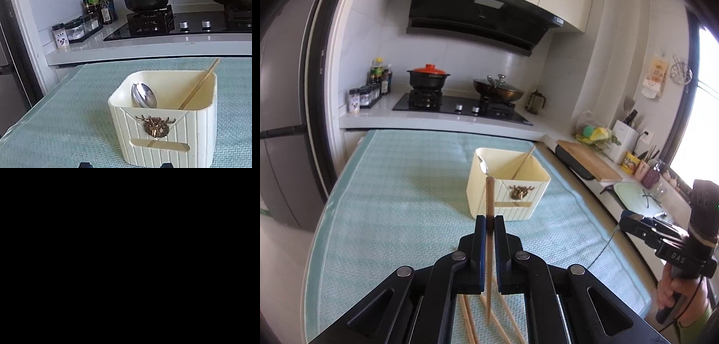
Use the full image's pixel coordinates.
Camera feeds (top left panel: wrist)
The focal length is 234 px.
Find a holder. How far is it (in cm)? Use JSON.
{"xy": [166, 144], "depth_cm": 35.0}
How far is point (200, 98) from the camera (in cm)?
38.4
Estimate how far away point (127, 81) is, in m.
0.421
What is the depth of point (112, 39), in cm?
92.9
